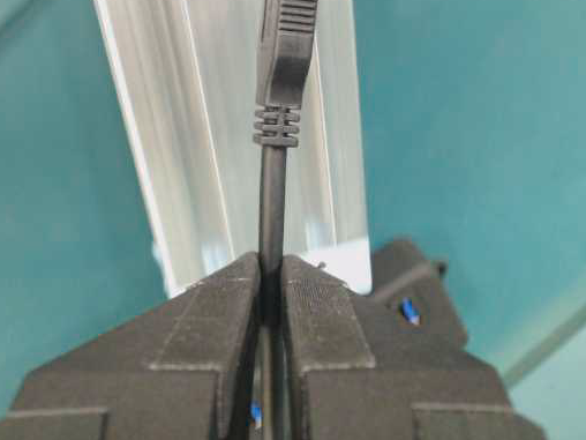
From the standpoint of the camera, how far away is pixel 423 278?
0.242 meters

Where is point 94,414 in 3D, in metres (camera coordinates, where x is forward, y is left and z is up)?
(0.073, 0.020, -0.019)

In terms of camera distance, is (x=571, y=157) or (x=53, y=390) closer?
(x=53, y=390)

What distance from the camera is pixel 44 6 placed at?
0.615 ft

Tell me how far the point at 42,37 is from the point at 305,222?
8.2cm

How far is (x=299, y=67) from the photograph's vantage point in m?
0.143

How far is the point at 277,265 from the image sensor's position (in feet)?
0.513

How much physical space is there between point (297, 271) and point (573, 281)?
191mm

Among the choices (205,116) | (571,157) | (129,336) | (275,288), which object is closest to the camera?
(129,336)

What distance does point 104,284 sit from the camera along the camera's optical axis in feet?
0.758

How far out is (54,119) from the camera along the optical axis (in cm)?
20.2

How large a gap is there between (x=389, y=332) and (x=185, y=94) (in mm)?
98

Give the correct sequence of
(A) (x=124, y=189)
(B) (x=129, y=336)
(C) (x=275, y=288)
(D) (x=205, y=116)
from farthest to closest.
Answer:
(A) (x=124, y=189), (D) (x=205, y=116), (C) (x=275, y=288), (B) (x=129, y=336)

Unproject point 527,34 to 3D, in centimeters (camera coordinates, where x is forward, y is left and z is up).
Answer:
(23.5, -7.2, 5.7)

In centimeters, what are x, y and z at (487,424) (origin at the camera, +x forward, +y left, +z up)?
(7.4, -1.9, -2.0)

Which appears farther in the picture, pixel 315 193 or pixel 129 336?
pixel 315 193

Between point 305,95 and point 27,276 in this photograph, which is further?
point 27,276

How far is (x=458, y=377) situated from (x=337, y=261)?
13.1cm

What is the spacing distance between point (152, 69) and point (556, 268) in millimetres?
184

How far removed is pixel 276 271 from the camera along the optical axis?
0.513ft

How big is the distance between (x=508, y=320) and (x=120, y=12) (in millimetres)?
198

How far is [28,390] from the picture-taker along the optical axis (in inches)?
3.01

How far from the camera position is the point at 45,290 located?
226mm
